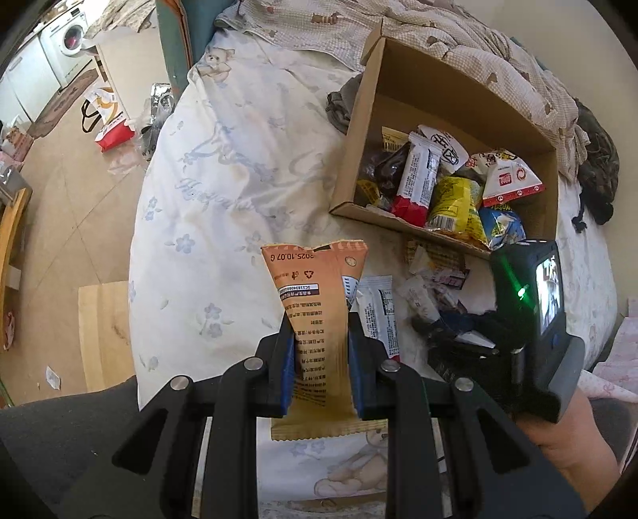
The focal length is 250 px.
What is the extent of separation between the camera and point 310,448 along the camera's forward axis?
0.17m

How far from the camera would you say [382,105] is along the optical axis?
10.36 inches

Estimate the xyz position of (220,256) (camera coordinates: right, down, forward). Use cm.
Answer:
(-9.5, 0.1, 22.1)

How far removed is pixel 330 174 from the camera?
0.27 m

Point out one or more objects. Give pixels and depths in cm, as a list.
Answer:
- orange packet [315, 304]: 10.4 cm
- box [354, 160]: 18.2 cm

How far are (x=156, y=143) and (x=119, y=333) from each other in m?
0.56

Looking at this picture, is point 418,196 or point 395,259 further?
point 395,259

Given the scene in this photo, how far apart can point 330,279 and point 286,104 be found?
12.06 inches

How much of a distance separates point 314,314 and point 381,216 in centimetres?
11.5

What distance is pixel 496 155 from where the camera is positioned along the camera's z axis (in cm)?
23.6

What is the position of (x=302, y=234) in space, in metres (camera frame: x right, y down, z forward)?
(-0.018, -0.021, 0.243)

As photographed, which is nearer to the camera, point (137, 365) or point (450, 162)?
point (137, 365)

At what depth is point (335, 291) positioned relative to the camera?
0.11m

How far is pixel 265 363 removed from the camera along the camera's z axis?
0.254ft

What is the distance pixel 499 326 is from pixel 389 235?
0.17m

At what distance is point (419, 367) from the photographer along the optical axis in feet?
0.73

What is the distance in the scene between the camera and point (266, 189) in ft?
0.82

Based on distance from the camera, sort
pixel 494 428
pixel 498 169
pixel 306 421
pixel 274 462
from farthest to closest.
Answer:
pixel 498 169
pixel 274 462
pixel 306 421
pixel 494 428
